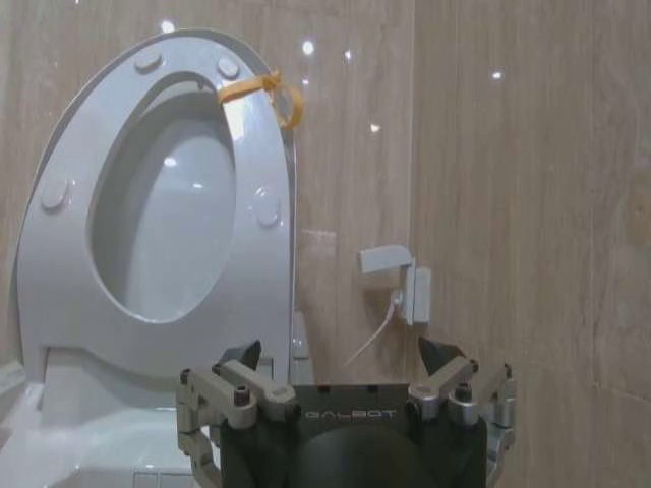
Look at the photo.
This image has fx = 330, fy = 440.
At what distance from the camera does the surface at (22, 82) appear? 740mm
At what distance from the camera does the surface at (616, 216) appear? 254mm
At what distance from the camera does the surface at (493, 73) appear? 439mm
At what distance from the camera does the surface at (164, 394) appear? 457mm
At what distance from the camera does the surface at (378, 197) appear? 766mm
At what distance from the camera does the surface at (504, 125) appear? 412mm
